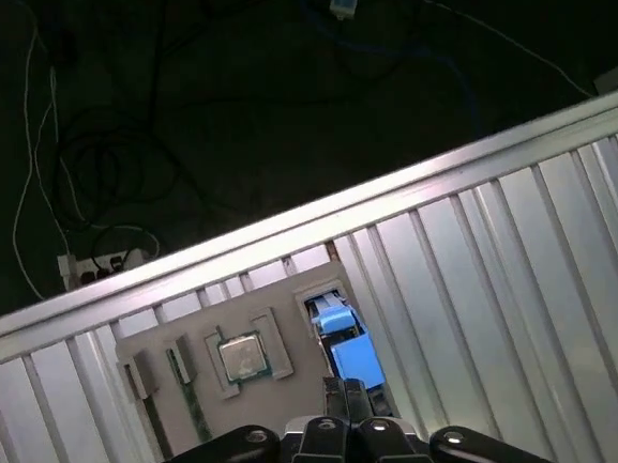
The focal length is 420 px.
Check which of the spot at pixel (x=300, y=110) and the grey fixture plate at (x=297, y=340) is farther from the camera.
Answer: The spot at pixel (x=300, y=110).
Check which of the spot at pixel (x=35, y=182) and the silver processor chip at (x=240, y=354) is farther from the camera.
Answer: The spot at pixel (x=35, y=182).
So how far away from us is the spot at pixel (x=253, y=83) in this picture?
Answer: Its depth is about 120.8 cm.
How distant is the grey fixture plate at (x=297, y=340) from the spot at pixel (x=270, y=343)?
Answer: I get 2.3 cm.
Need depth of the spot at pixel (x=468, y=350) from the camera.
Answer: It's roughly 37.2 cm from the lens.
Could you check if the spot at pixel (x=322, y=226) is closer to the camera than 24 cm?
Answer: no
